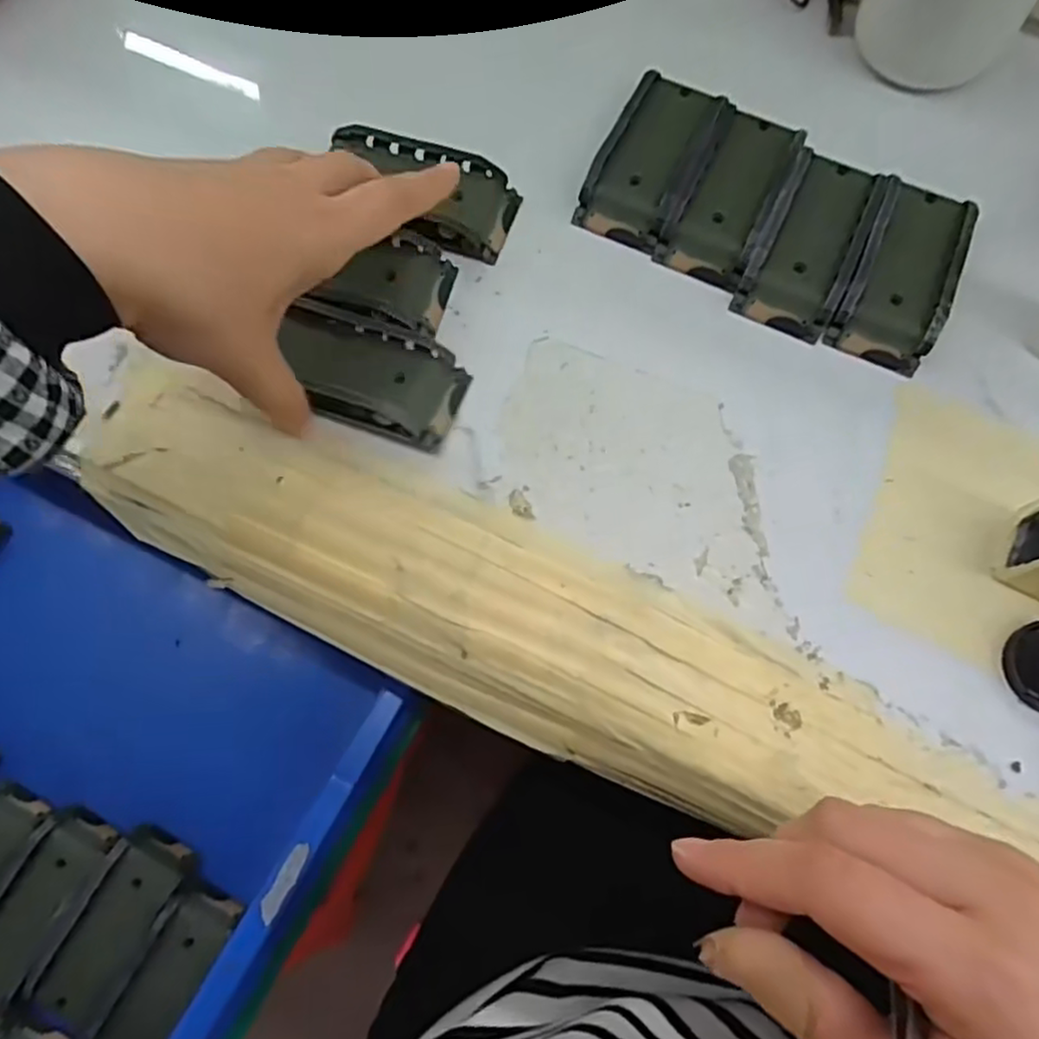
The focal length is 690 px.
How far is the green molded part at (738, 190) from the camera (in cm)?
33.4
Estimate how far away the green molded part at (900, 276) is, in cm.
32.0
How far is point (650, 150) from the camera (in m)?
0.332
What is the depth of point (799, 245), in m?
0.317
